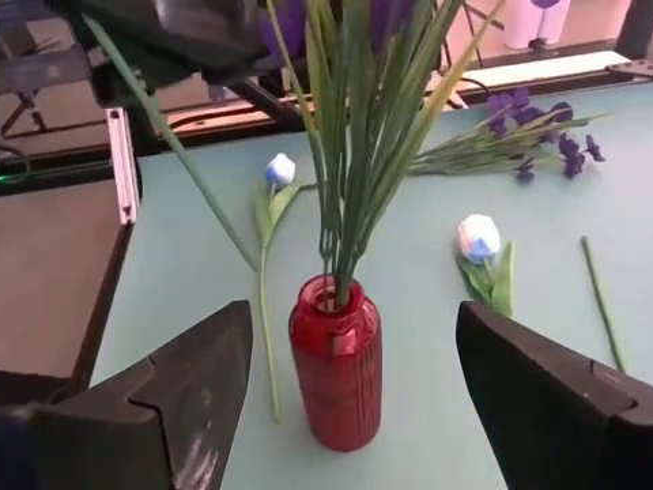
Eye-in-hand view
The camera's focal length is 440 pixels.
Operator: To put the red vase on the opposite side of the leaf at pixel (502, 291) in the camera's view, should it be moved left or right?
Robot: right
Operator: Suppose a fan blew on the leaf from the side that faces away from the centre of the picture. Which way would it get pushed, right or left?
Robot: left
